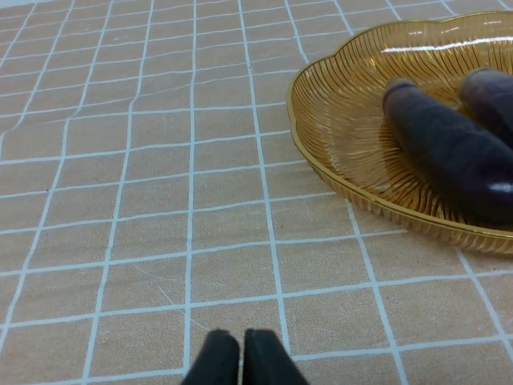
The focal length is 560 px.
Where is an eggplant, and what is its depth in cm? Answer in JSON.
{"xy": [464, 161], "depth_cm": 29.1}
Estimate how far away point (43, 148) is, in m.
0.419
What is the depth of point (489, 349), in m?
0.250
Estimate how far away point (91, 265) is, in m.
0.319
